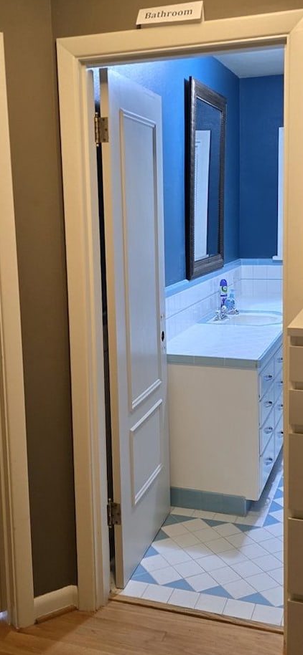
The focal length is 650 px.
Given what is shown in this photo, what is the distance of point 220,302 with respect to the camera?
4362 millimetres

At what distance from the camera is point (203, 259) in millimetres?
4016

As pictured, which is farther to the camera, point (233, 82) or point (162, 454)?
point (233, 82)

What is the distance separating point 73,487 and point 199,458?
37.2 inches

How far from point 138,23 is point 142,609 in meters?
2.08

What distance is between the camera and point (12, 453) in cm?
224

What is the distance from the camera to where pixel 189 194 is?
3.66 metres

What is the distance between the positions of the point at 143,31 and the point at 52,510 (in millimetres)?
1678

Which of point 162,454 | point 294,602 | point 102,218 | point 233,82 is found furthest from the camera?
point 233,82

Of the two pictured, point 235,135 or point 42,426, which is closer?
point 42,426

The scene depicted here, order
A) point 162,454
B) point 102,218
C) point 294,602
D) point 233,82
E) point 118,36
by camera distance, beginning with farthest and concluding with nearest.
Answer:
point 233,82, point 162,454, point 102,218, point 118,36, point 294,602

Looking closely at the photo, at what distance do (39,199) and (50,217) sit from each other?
72 millimetres

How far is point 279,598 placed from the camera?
254 centimetres

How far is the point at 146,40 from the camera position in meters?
2.03

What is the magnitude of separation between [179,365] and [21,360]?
111 centimetres

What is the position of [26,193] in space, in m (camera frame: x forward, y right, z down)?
(2.16, -0.42, -0.45)

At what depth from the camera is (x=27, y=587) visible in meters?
2.34

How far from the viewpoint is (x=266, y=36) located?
1910mm

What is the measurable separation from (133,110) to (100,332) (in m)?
0.92

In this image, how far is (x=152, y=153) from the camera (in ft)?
9.33

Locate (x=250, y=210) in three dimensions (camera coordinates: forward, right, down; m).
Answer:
(5.17, 0.79, -0.94)

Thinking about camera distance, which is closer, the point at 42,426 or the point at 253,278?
the point at 42,426

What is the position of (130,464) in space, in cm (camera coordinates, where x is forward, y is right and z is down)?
(263, -8, 55)
